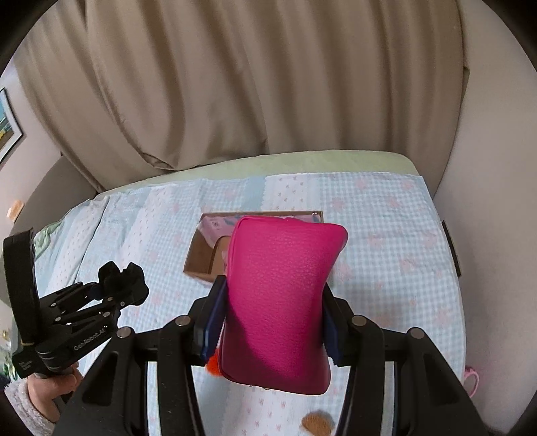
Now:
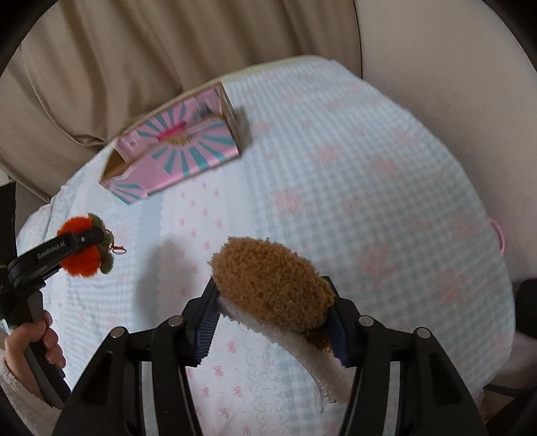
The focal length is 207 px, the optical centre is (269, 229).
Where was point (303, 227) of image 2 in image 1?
[345, 378]
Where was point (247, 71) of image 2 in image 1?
[339, 160]
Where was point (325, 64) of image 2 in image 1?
[413, 186]
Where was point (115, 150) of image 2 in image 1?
[198, 230]
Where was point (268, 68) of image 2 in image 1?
[360, 167]
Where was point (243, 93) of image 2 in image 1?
[333, 203]
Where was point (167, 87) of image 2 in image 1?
[252, 138]
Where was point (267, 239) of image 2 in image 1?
hidden
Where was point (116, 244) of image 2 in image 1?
hidden
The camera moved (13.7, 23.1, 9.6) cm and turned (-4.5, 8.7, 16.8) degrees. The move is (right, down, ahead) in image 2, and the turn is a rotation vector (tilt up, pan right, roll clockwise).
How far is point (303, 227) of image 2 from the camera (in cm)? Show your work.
Same point in image 1: (345, 378)
Lens distortion: too large to triangulate
Depth ≈ 27.2 cm
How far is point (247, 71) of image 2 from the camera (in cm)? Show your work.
Same point in image 1: (339, 160)
Lens distortion: too large to triangulate
Depth ≈ 59.5 cm
